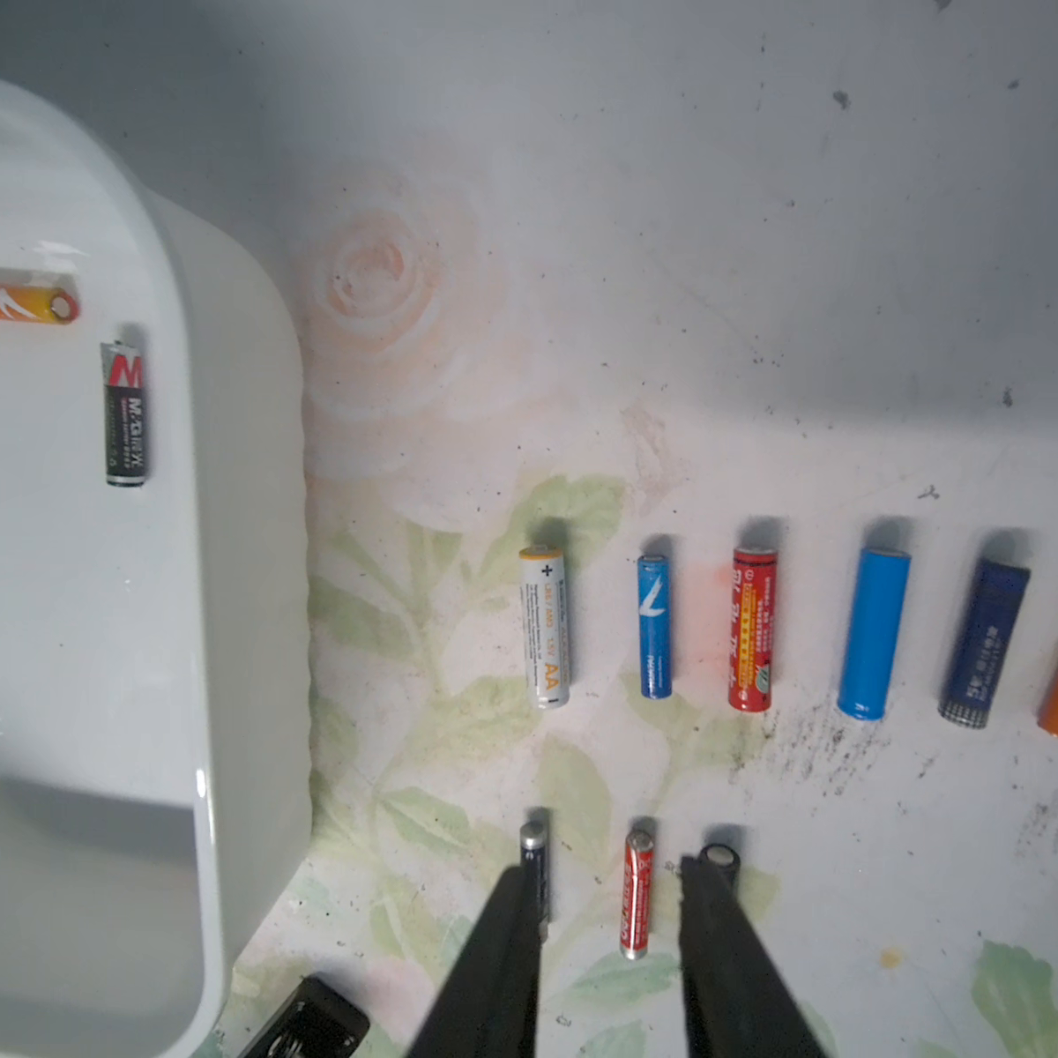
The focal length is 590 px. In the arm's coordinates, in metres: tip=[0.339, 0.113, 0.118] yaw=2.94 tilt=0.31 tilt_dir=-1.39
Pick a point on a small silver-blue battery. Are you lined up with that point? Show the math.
Small silver-blue battery: pixel (653, 567)
Going straight down, the gripper lands at: (633, 647)
Gap right in the picture ≈ 0.007 m
Gap up in the picture ≈ 0.028 m
Picture right, in the arm's axes = (cos(yaw), sin(yaw)) = (cos(2.94), sin(2.94)) = (-0.980, 0.200)
Picture up, in the arm's axes = (-sin(yaw), cos(yaw)) = (-0.200, -0.980)
Move = gap right * picture right + gap up * picture up = 0.007 * (-0.980, 0.200) + 0.028 * (-0.200, -0.980) = (-0.012, -0.026) m
Goal = tip + move = (0.339, 0.113) + (-0.012, -0.026) = (0.327, 0.087) m
Distance to move = sqrt((-0.012)^2 + (-0.026)^2) = 0.029 m
Lined up (within 0.02 m)? 0.029 >= 0.02, so no
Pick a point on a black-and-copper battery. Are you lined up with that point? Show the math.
Black-and-copper battery: pixel (124, 361)
Going straight down, the gripper lands at: (633, 647)
Gap right in the picture ≈ -0.165 m
Gap up in the picture ≈ 0.087 m
Picture right, in the arm's axes = (cos(yaw), sin(yaw)) = (cos(2.94), sin(2.94)) = (-0.980, 0.200)
Picture up, in the arm's axes = (-sin(yaw), cos(yaw)) = (-0.200, -0.980)
Move = gap right * picture right + gap up * picture up = -0.165 * (-0.980, 0.200) + 0.087 * (-0.200, -0.980) = (0.144, -0.118) m
Goal = tip + move = (0.339, 0.113) + (0.144, -0.118) = (0.483, -0.005) m
Distance to move = sqrt(0.144^2 + (-0.118)^2) = 0.186 m
Lined up (within 0.02 m)? 0.186 >= 0.02, so no
